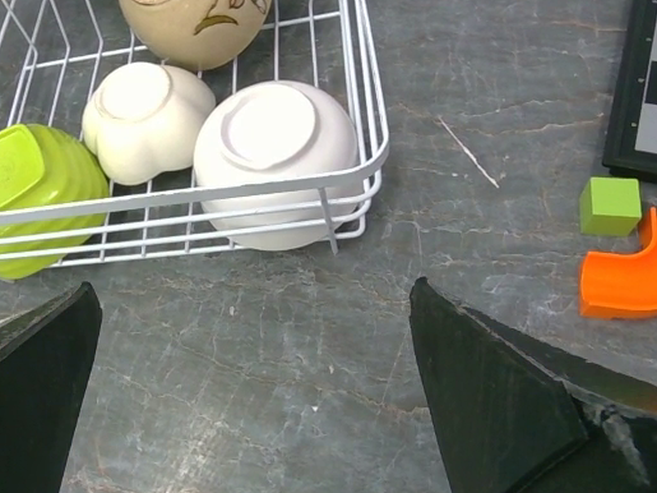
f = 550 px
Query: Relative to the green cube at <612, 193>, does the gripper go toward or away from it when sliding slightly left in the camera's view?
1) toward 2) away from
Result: 2
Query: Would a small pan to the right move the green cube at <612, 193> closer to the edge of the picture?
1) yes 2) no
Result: 2
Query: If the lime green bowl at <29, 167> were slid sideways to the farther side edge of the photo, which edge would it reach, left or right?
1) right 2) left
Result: 1
